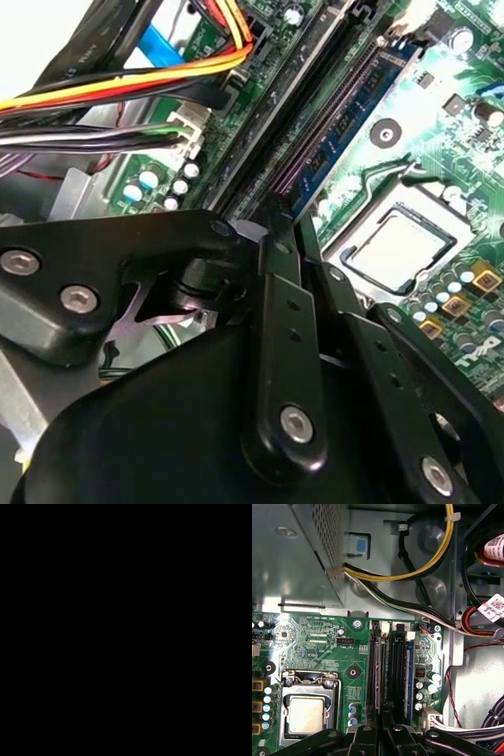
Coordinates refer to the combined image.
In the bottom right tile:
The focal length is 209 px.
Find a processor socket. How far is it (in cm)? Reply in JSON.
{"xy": [306, 711], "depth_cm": 17.8}
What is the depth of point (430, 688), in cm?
18.0
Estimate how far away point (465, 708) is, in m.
0.202
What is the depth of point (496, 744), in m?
0.137
